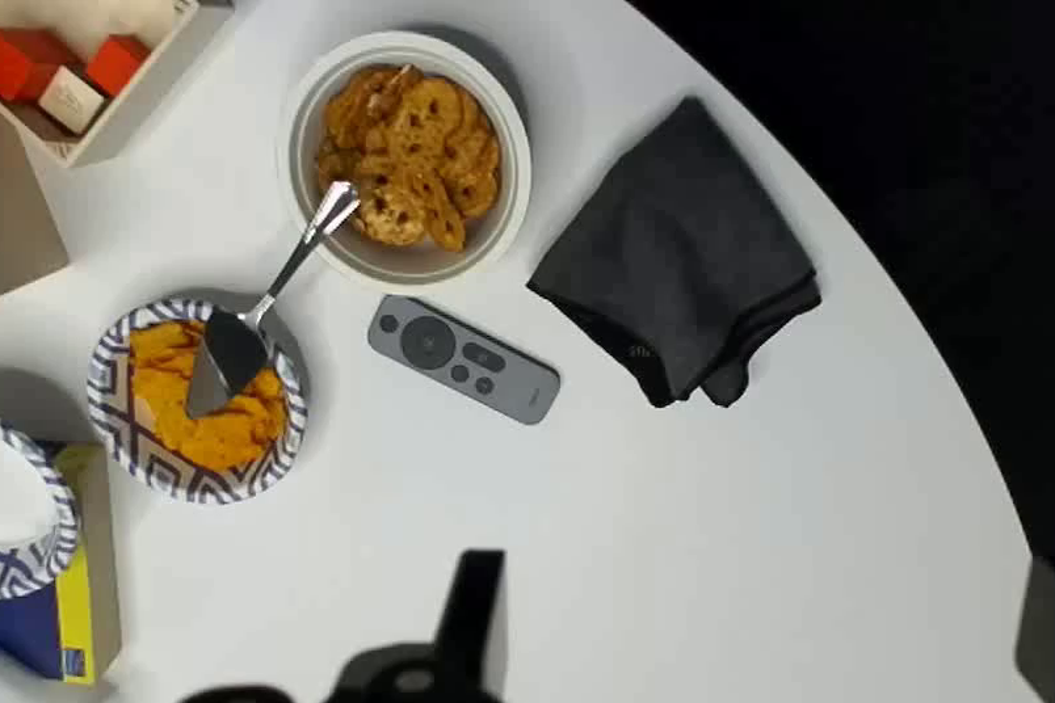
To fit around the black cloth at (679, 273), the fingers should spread 6.2 in.
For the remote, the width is 1.8 in.
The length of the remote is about 5.4 in.
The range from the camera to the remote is 26.8 in.
